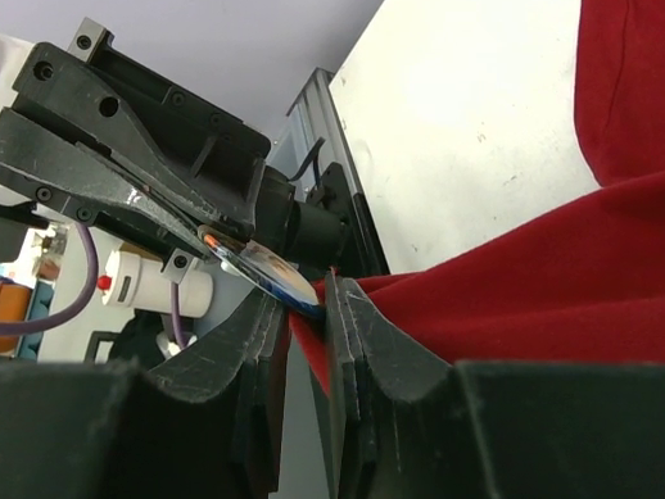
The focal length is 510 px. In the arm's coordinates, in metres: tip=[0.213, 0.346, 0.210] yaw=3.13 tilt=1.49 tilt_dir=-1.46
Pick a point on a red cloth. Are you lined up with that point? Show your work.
Red cloth: at (613, 277)
Going straight down, the gripper lands at: (299, 268)
Offset right in the image ≈ -0.002 m
Offset up in the image ≈ 0.043 m
Image right, in the arm's axes = (cos(yaw), sin(yaw)) = (cos(3.13), sin(3.13)) = (-1.000, 0.012)
Image up, in the arm's axes = (-sin(yaw), cos(yaw)) = (-0.012, -1.000)
Move = offset right · image right + offset up · image up = -0.002 · (-1.000, 0.012) + 0.043 · (-0.012, -1.000) = (0.001, -0.043) m
Target = tip + move = (0.213, 0.346) + (0.001, -0.043) = (0.214, 0.303) m
Length of the move = √(0.001² + (-0.043)²) = 0.043 m
Lined up (within 0.02 m)? 0.043 ≥ 0.02, so no
